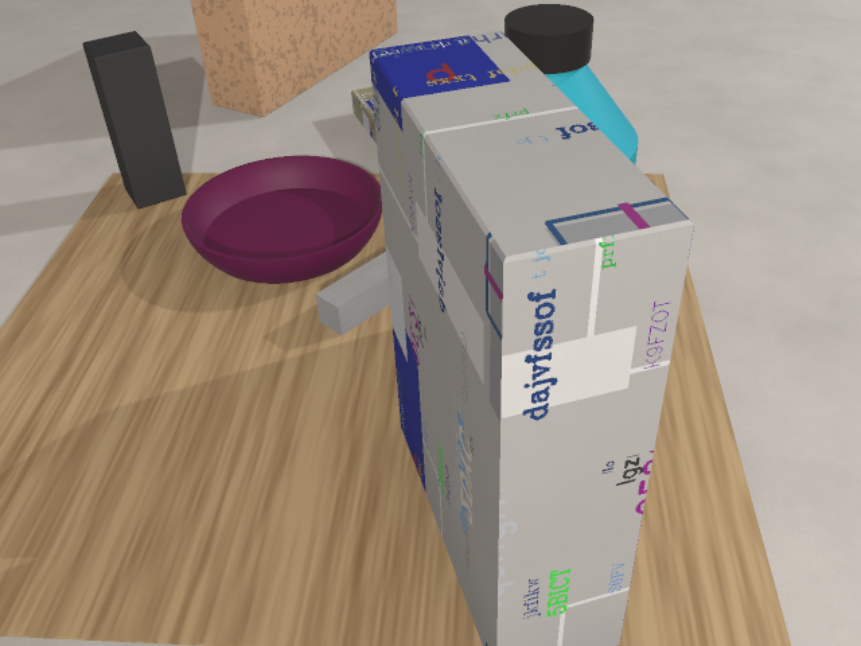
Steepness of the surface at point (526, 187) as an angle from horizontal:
0°
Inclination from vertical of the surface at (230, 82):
0°
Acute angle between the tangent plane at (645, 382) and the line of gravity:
0°
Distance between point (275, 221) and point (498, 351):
30.3 centimeters
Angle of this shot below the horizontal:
39°
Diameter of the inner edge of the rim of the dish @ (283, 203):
9.9 centimeters
